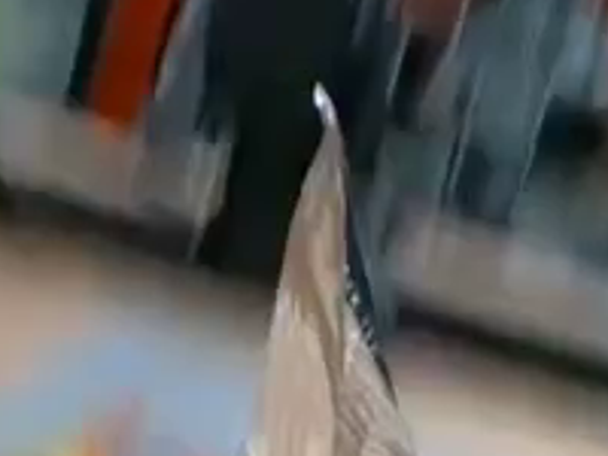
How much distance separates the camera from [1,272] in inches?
16.43

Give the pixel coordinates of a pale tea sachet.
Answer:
[329, 351]

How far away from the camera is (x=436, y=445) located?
1.339 feet

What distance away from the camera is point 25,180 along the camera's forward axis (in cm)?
48.7

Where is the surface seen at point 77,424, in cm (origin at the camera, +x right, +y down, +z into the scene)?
(-8.1, 7.0, 34.0)

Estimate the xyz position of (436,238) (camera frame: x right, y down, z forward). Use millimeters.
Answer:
(70, 7, 552)

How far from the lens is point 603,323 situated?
53.5cm

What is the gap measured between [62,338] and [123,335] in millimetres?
28

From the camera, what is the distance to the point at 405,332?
49.3 cm

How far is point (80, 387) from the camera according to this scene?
36.0 centimetres

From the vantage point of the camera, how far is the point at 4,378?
1.149 ft

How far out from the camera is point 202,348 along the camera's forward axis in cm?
41.4
